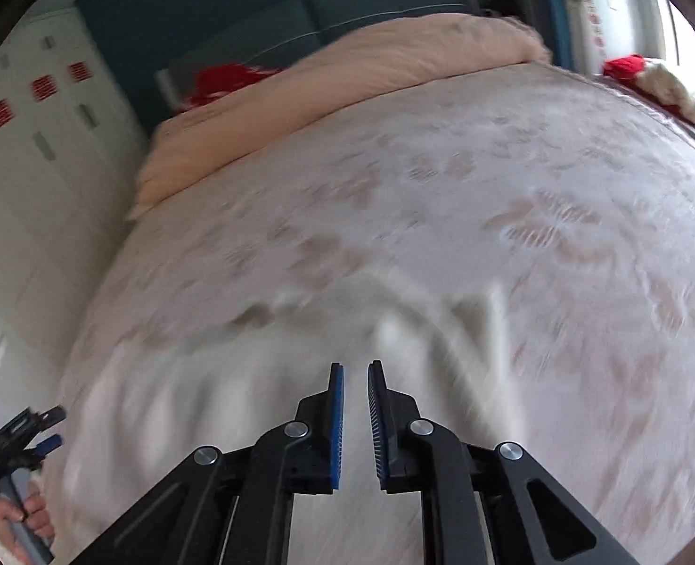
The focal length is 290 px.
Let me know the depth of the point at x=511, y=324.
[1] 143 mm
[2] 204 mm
2
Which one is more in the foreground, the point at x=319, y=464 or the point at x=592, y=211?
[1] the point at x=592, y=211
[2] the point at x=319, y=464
2
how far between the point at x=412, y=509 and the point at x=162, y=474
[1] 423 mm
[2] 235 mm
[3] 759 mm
2
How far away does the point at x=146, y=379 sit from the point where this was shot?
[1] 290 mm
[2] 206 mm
1
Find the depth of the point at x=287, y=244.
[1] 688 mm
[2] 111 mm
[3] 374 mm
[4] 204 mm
3
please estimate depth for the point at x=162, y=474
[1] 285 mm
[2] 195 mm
2
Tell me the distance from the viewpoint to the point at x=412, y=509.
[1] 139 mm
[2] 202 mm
1
